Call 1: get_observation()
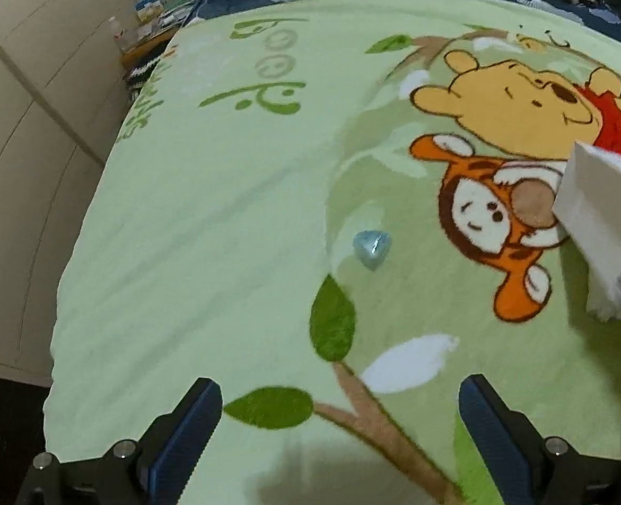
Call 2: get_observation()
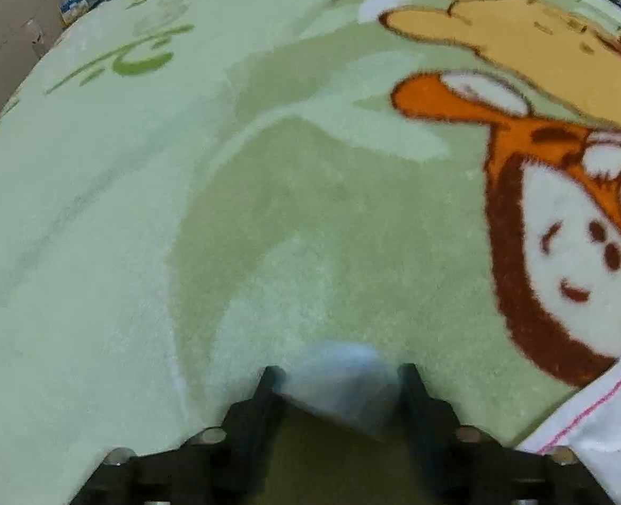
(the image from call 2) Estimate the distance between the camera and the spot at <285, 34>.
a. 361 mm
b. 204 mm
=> b.
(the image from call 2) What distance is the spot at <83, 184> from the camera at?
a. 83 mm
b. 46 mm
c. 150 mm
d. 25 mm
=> c.
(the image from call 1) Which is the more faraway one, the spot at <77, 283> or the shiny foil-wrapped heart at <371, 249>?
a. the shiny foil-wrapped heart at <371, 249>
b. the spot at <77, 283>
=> b.
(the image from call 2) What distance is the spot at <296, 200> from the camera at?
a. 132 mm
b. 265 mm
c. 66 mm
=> a.
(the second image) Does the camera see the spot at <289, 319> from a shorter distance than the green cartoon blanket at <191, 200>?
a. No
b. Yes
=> b.
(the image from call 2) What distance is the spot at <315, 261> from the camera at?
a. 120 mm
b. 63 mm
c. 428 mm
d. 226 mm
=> a.
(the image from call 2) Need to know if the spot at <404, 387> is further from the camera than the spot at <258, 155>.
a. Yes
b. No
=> b.
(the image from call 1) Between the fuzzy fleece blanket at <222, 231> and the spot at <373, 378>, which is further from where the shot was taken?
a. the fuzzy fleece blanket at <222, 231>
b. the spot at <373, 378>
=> a.
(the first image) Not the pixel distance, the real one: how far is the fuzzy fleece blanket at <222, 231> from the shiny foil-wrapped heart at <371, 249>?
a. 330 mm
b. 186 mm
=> b.
